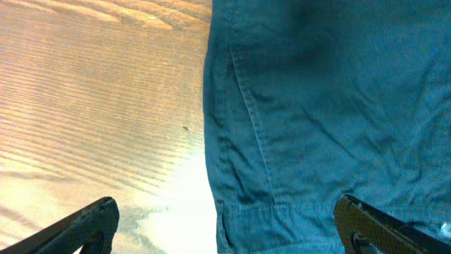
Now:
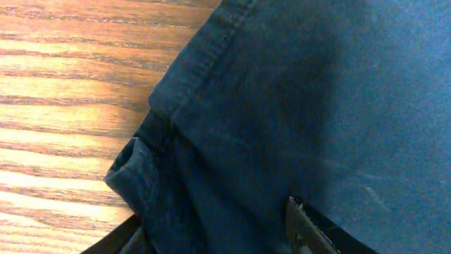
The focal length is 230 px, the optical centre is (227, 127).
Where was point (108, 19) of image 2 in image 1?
out of view
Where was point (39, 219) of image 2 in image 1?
[54, 11]
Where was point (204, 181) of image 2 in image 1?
out of view
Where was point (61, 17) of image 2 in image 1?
out of view
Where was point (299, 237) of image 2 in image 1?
on the gripper
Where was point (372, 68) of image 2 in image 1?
out of view
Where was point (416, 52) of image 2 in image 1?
out of view
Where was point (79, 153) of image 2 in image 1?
out of view
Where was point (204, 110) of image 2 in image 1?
out of view
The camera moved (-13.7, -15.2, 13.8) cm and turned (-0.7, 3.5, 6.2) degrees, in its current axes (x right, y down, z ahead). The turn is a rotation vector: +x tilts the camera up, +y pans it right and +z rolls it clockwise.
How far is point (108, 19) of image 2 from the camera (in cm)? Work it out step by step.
Match in image 1: out of view, so can't triangulate
Depth ≈ 9.8 cm
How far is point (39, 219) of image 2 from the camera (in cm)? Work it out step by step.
Match in image 1: (54, 11)
Lens distortion: small
Without the rotation = (54, 11) rotated by (0.7, -3.5, -6.2) degrees = (17, 23)
Parallax in y = 23 - 219 = -196 px
Pixels from centre = 23 - 127 = -104 px
Depth = (focal length × move down - pixels from centre × move ahead) / parallax = (230 × (-15.2) - (-104) × 13.8) / (-196) = (-3496 - (-1435.2)) / (-196) = -2060.8 / (-196) = 10.5 cm
